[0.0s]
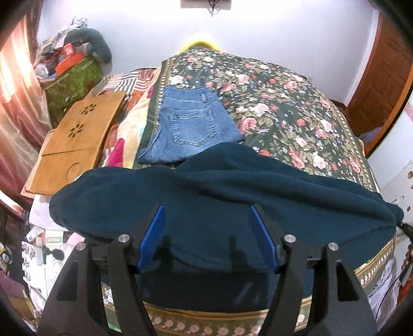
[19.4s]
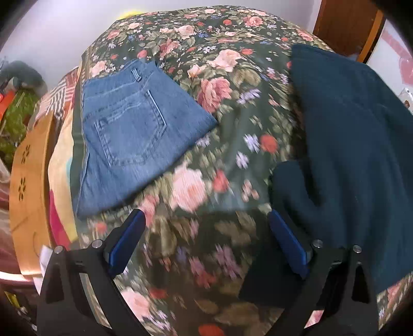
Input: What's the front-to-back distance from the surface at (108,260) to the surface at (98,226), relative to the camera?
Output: 115 millimetres.
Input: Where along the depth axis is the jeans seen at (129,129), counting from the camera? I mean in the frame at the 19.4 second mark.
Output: 217 millimetres.
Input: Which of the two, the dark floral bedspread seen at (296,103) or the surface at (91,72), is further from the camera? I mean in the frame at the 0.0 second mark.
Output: The surface at (91,72).
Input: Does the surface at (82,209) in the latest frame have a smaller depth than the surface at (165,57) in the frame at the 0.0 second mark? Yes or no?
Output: Yes.
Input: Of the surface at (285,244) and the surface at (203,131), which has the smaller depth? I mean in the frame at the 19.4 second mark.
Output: The surface at (285,244).
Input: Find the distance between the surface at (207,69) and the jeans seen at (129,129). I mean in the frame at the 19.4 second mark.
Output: 150 millimetres.
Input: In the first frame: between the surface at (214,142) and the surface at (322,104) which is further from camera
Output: The surface at (322,104).
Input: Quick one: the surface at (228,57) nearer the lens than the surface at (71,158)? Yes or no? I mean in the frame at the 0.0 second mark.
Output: No.
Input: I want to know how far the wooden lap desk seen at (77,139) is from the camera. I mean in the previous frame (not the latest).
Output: 416 millimetres.
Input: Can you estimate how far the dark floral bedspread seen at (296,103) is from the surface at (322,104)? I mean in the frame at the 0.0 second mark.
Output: 157 millimetres.
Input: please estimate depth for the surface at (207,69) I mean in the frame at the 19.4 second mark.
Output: 208 millimetres.
